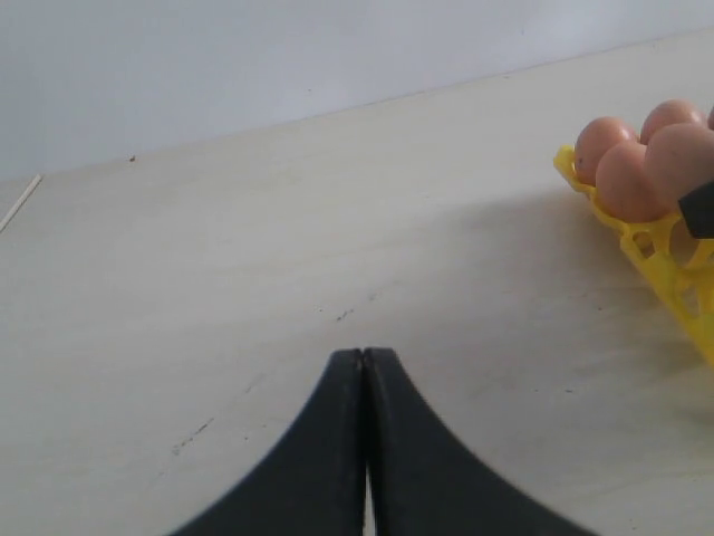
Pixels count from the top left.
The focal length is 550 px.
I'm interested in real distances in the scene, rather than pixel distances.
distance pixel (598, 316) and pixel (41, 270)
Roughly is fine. About 18 inches.
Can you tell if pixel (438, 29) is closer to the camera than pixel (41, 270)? No.
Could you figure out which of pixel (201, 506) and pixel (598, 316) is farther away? Pixel (598, 316).
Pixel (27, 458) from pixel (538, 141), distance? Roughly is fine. About 19 inches.
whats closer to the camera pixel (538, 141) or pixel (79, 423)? Pixel (79, 423).
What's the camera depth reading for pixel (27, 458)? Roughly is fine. About 13 inches.
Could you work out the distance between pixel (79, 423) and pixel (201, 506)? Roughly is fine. About 5 inches.
